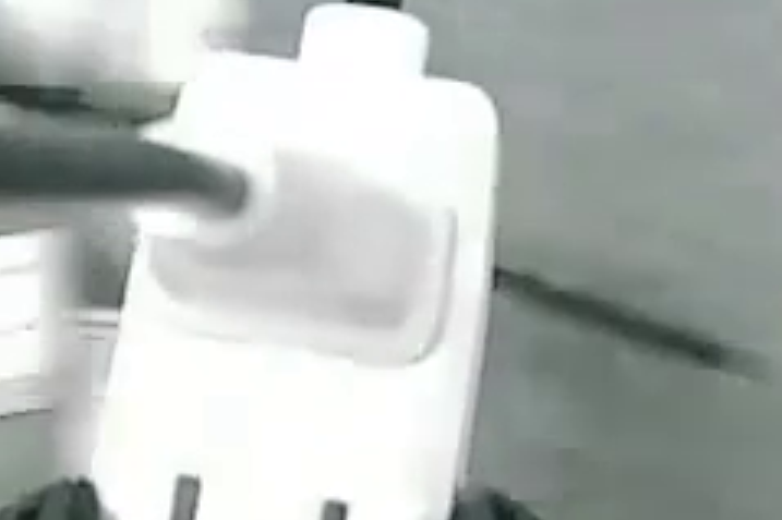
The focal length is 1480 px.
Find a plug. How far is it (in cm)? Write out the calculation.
Pixel: (296, 354)
Edge pixels: (125, 289), (479, 370)
Size in pixels = √((479 - 125)² + (370 - 289)²) = 363 px
True size ≈ 3.1 cm
Depth = focal length × true size / size in pixels = 1480 × 3.1 / 363 = 12.6 cm
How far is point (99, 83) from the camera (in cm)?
31.8
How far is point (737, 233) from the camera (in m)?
0.329
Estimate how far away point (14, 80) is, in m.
0.315
